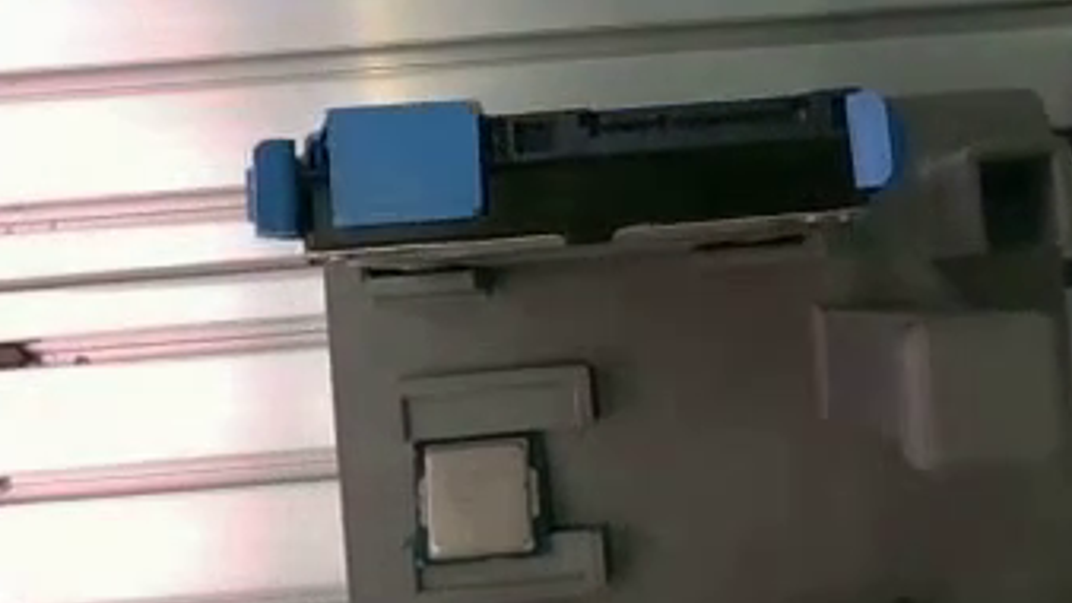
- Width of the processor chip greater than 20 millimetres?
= Yes
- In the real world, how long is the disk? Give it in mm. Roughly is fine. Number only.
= 110
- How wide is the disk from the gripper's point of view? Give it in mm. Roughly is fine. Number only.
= 23
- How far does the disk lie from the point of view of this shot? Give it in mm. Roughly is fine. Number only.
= 224
